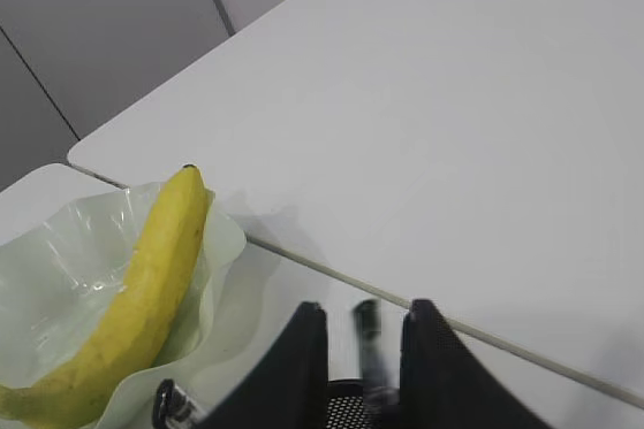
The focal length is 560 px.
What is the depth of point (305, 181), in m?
0.492
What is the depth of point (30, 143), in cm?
120.1
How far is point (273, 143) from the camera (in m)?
0.555
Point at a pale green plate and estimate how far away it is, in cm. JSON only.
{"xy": [52, 268], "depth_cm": 43.1}
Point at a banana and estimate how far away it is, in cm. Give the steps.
Position in the image: (145, 291)
Endpoints: (29, 426), (205, 219)
Apparent size = √((205 − 29)² + (426 − 219)²) = 272 px
Physical size ≈ 16.2 cm
Depth = focal length × physical size ÷ apparent size = 560 × 16.2 ÷ 272 = 33.4 cm
